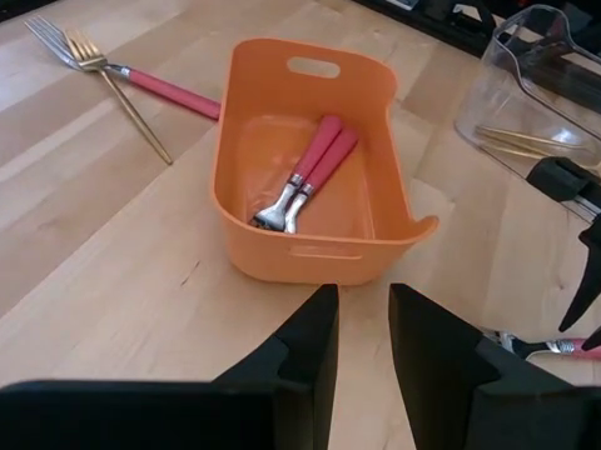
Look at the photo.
Seen from the camera, the pink-handled fork @ column 177, row 93 lies at a depth of 38.9 centimeters.
The camera's distance to the gold fork @ column 137, row 118 comes out to 36.9 centimeters.
The point at column 451, row 355 appears at a camera distance of 6.5 centimeters.
The pink-handled fork @ column 177, row 93 lies at a distance from the gold fork @ column 137, row 118 of about 4.6 centimeters.
From the lens, the point at column 149, row 258 is about 29.1 centimeters away.
